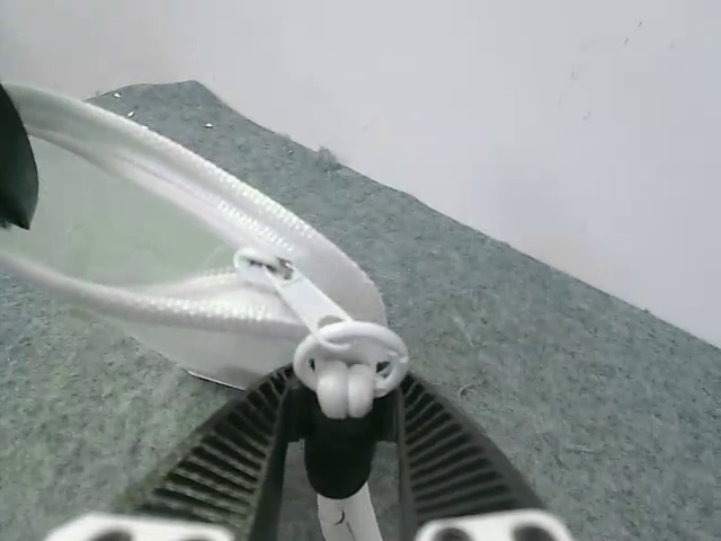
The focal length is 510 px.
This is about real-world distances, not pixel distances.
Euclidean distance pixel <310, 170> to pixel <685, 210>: 33 cm
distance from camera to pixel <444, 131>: 45 cm
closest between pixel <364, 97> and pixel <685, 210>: pixel <685, 210>
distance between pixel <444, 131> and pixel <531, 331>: 19 cm
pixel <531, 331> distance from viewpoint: 37 cm
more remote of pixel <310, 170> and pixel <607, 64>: pixel <310, 170>
